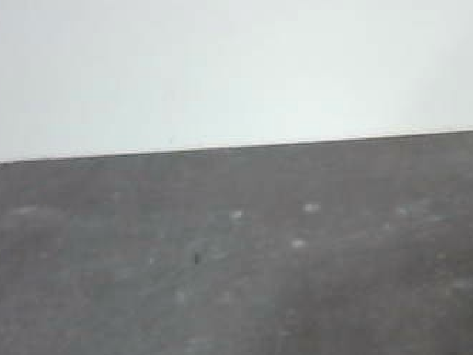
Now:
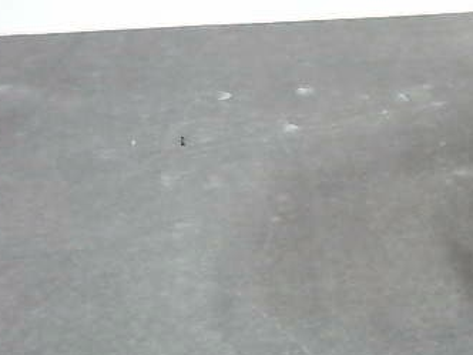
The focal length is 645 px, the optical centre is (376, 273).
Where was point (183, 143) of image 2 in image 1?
[197, 260]
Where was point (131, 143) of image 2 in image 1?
[149, 261]
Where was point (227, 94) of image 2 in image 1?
[239, 213]
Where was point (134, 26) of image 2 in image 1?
[153, 149]
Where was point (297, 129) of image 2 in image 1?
[304, 244]
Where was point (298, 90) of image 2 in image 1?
[305, 207]
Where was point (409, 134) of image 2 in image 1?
[409, 248]
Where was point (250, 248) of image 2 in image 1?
out of view
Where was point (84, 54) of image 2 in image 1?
[106, 177]
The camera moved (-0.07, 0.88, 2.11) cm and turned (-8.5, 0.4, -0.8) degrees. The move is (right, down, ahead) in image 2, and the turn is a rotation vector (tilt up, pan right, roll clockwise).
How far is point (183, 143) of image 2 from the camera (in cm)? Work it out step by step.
In image 1: (197, 260)
Lens distortion: small
With the camera's turn undone = (197, 260) rotated by (8.5, -0.4, 0.8) degrees = (190, 161)
Shift in y = 161 - 143 = 18 px
Pixels from centre = 161 - 273 = -112 px
Depth = (focal length * move down - pixels from centre * move ahead) / shift = (645 * 0.88 - (-112) * 2.11) / 18 = (567.6 - (-236.32)) / 18 = 803.92 / 18 = 44.7 cm
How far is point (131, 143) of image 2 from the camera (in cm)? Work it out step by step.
In image 1: (149, 261)
Lens distortion: small
With the camera's turn undone = (149, 261) rotated by (8.5, -0.4, 0.8) degrees = (141, 161)
Shift in y = 161 - 143 = 18 px
Pixels from centre = 161 - 273 = -112 px
Depth = (focal length * move down - pixels from centre * move ahead) / shift = (645 * 0.88 - (-112) * 2.11) / 18 = (567.6 - (-236.32)) / 18 = 803.92 / 18 = 44.7 cm
